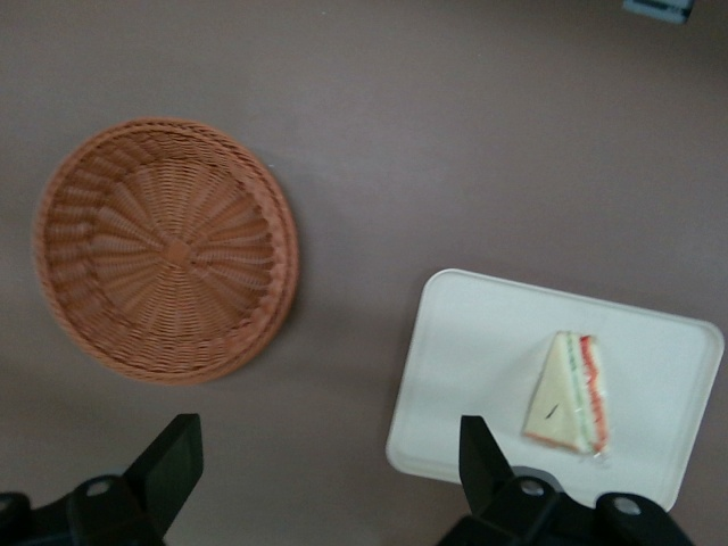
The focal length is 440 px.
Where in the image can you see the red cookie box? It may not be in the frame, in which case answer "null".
null
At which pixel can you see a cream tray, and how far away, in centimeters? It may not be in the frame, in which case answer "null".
column 478, row 354, 54.6 centimeters
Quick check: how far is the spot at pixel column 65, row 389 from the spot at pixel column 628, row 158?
The distance is about 74.9 centimeters.
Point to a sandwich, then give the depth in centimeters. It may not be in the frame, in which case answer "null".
column 569, row 391, 49.6 centimeters
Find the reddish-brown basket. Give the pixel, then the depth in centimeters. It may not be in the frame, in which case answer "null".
column 165, row 243, 51.9 centimeters
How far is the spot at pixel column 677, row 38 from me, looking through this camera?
Approximately 50.3 centimeters.
